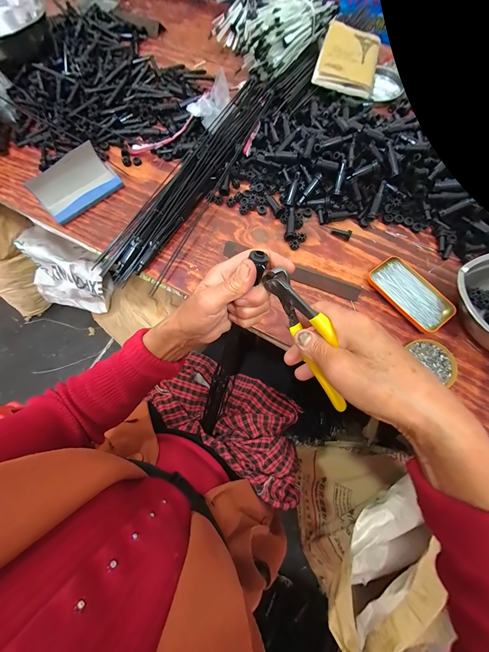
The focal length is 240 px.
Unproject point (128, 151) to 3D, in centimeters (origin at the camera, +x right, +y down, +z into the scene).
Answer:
(-27.5, -41.6, 58.0)

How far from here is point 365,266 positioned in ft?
1.545

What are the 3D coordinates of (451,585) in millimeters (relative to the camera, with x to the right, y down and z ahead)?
(147, 185, 174)

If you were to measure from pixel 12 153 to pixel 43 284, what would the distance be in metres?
0.496

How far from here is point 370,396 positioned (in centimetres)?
16.4

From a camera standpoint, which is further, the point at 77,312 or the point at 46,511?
the point at 77,312

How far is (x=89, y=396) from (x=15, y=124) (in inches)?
31.29

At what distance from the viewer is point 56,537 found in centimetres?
16.0

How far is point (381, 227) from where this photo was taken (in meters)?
0.500

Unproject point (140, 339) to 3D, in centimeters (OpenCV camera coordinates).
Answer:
(-12.4, 1.6, 29.0)

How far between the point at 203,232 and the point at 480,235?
1.769ft

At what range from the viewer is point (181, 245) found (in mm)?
481

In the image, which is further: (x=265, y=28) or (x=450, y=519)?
(x=265, y=28)

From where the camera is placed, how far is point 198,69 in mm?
669

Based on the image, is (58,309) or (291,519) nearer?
(291,519)

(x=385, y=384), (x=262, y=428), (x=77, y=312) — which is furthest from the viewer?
(x=77, y=312)

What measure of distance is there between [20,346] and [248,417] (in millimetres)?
1437

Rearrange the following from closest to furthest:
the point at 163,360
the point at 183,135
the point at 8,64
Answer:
the point at 163,360, the point at 183,135, the point at 8,64

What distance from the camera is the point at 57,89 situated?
59.3cm

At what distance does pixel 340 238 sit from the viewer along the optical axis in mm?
488

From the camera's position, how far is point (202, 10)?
0.771 m

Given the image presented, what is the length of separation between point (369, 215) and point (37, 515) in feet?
1.987

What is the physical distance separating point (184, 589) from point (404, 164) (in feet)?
2.264
